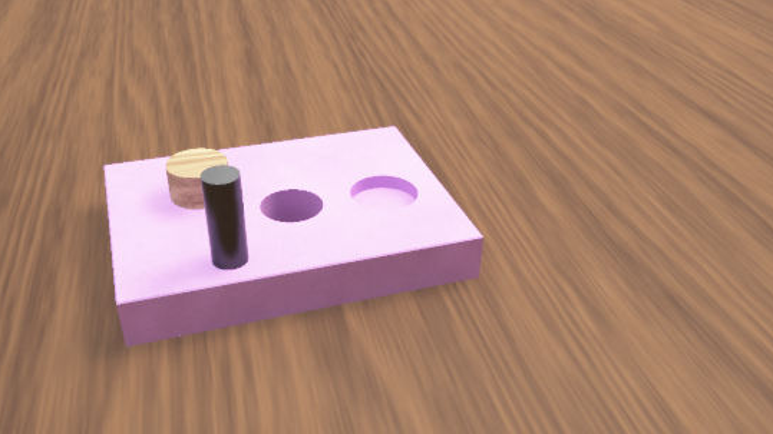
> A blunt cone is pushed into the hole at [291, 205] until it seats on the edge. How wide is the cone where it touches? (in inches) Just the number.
0.9
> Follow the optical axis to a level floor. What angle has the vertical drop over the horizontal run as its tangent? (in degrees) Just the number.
33
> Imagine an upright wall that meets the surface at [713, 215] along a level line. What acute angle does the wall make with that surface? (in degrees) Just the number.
90
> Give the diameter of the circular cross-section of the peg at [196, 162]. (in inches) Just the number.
0.9
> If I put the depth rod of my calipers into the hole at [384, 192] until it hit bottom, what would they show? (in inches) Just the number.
0.2
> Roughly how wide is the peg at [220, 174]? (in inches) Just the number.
0.5
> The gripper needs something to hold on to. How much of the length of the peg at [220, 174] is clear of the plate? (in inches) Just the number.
1.2
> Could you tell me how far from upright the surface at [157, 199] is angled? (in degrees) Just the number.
90
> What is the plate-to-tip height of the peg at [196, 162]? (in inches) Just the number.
0.5
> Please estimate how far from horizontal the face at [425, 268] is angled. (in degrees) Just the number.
90
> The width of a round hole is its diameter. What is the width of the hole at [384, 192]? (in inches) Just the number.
1.0
